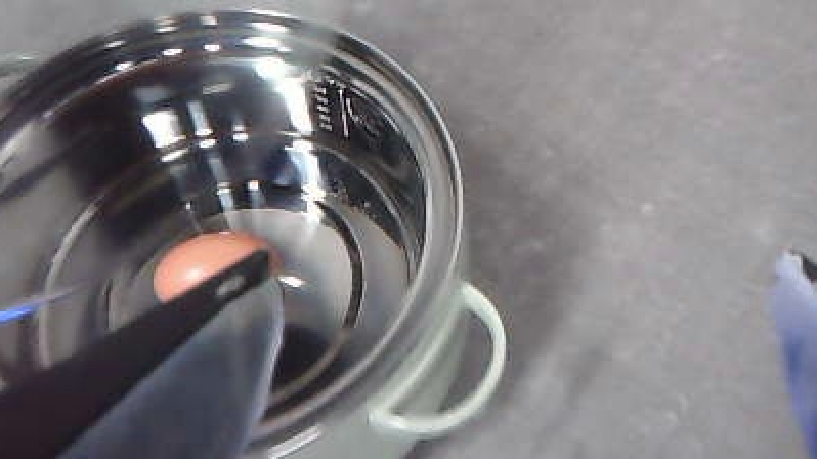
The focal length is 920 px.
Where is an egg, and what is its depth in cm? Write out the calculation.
Pixel: (201, 257)
Endpoints: (154, 275), (268, 244)
Size in the image = √((268 - 154)² + (275 - 244)²) = 118 px
Physical size ≈ 6.3 cm
Distance = focal length × physical size / size in the image = 920 × 6.3 / 118 = 49.1 cm
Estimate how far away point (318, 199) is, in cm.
53.0
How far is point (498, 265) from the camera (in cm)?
55.4
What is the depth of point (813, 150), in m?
0.62
